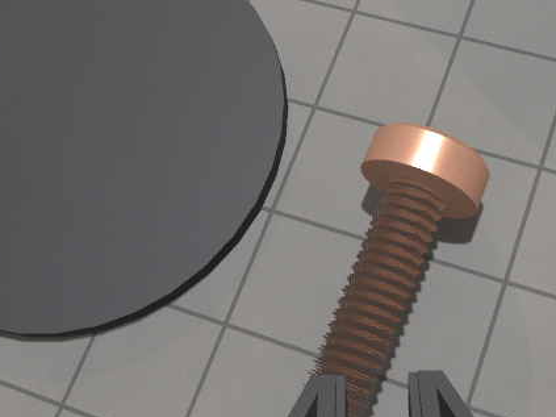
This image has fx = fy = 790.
Would you say the coaster at [91, 138] is left or right of the gripper? Left.
gripper to pixel [129, 382]: go left or go right? Left.
From the wrist camera, does pixel [203, 251] show up left or right of the gripper? Left.
What's the straight-line gap from fingertip to the bolt at [391, 259]? Roughly is fine. ~3 cm.
